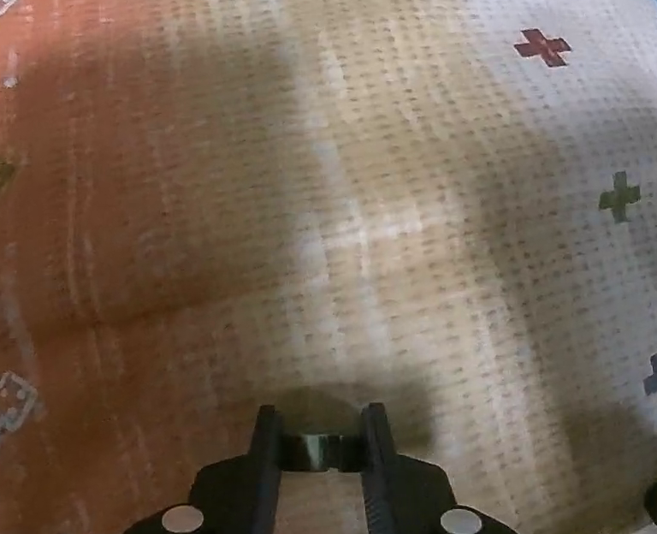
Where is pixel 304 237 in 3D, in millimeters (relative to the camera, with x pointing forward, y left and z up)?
(129, 6, 7)

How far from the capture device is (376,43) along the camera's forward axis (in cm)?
14.8

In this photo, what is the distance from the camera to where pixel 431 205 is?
0.135 meters

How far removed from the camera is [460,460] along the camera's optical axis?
0.120 metres

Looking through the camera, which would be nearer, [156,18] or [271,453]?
[271,453]

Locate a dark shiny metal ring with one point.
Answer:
[315,449]

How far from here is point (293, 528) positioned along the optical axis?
0.365ft

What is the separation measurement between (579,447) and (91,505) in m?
0.125

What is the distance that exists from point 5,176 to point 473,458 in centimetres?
14.6

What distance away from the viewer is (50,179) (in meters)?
0.128

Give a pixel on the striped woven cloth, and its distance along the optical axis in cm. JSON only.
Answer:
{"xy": [225, 73], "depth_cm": 14.1}

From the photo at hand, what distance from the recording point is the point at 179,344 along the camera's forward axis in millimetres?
121

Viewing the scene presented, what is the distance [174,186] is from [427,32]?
0.297 ft

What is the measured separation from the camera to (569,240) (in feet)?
0.447

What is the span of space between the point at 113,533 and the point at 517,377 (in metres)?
0.107

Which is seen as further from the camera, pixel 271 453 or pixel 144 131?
pixel 144 131

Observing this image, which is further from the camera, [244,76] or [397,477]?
[244,76]

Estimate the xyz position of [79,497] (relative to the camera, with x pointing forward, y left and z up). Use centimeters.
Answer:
(10.7, 5.9, -5.4)

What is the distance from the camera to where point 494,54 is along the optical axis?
15.2 centimetres
